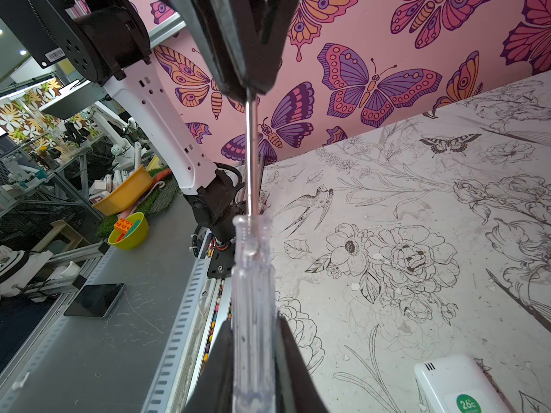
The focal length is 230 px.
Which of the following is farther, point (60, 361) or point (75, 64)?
point (60, 361)

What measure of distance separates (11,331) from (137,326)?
1.614 feet

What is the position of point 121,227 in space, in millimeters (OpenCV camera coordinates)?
(-434, 54, 612)

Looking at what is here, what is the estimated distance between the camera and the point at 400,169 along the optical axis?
47.7 centimetres

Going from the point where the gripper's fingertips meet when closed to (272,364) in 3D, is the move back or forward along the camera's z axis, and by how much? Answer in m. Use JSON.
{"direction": "back", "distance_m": 0.023}

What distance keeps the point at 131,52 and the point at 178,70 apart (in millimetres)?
345

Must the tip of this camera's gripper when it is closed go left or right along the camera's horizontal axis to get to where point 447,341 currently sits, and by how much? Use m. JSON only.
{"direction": "right", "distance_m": 0.192}

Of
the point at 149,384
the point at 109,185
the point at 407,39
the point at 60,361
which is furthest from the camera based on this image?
the point at 109,185

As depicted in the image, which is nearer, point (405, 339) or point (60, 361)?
point (405, 339)

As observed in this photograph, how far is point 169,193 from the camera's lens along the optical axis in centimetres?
73.7

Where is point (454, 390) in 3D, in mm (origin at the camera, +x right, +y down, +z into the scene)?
(160, 155, 233)

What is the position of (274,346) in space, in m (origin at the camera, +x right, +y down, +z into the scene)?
(-0.001, 0.043, 0.079)

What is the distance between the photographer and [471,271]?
0.31 m

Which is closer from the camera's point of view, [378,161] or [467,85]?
[378,161]

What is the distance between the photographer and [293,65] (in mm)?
581

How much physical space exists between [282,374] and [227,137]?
70.6cm

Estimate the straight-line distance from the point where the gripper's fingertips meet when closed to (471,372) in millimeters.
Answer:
255

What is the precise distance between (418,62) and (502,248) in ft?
1.48

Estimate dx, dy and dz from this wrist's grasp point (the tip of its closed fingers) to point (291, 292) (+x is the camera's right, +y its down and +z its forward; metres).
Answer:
(0.034, 0.078, 0.279)

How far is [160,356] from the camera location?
14.53 inches

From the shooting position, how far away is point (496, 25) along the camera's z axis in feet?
1.75

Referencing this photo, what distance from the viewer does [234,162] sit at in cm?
76.8

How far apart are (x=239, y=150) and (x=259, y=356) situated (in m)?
0.71

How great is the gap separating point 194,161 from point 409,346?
14.45 inches

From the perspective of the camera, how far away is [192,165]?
0.37m

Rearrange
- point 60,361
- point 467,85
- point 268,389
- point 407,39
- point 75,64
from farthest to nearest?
point 467,85, point 407,39, point 60,361, point 75,64, point 268,389

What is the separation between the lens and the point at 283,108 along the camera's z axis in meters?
0.65
